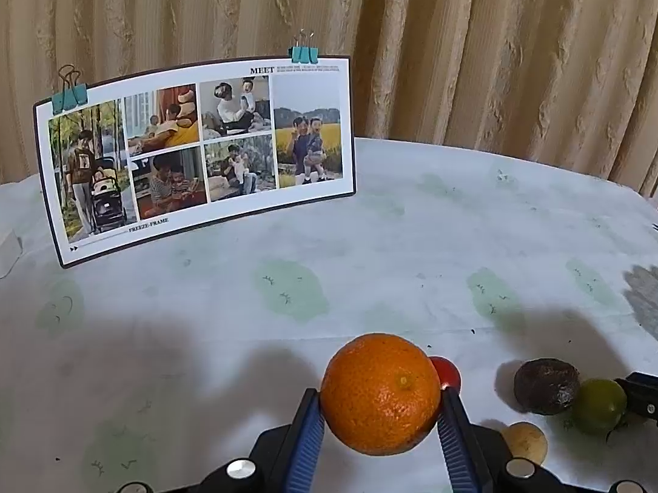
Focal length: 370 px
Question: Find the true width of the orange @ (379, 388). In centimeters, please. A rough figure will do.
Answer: 4 cm

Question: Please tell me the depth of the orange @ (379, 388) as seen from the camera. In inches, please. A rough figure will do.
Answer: 4 in

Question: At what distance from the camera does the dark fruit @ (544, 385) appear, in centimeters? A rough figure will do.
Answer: 19 cm

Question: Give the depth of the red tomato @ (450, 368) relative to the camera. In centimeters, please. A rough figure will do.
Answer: 19 cm

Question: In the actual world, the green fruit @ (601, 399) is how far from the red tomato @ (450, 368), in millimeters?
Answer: 94 mm

